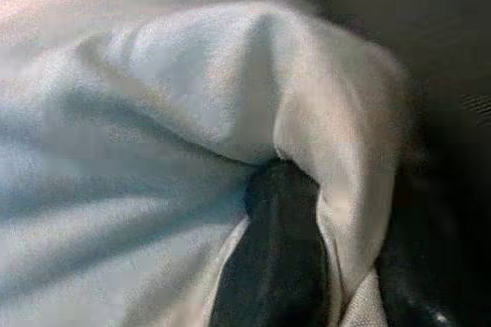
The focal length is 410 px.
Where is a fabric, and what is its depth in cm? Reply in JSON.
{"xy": [272, 300], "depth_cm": 5.7}
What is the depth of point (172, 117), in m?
0.084
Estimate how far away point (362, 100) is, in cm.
6.9
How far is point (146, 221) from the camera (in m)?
0.090
